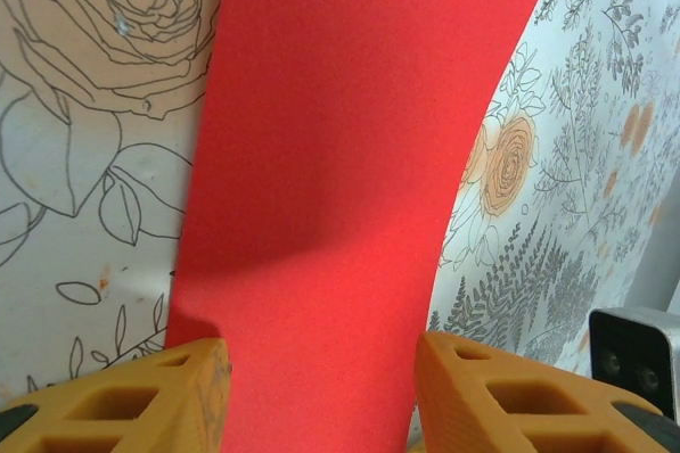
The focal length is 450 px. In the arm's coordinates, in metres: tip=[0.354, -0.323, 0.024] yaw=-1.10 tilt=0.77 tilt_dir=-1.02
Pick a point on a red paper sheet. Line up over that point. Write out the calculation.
Red paper sheet: at (369, 30)
Where the gripper would land: (280, 327)
Error right in the picture: about 0.025 m
Error up in the picture: about 0.063 m
Picture right, in the arm's axes = (cos(yaw), sin(yaw)) = (cos(-1.10), sin(-1.10)) = (0.454, -0.891)
Picture up, in the arm's axes = (-sin(yaw), cos(yaw)) = (0.891, 0.454)
Move = error right * picture right + error up * picture up = 0.025 * (0.454, -0.891) + 0.063 * (0.891, 0.454) = (0.067, 0.006) m
Goal = tip + move = (0.354, -0.323) + (0.067, 0.006) = (0.421, -0.317) m
Length of the move = sqrt(0.067^2 + 0.006^2) = 0.067 m
Lined up already (within 0.02 m)? 0.067 >= 0.02, so no
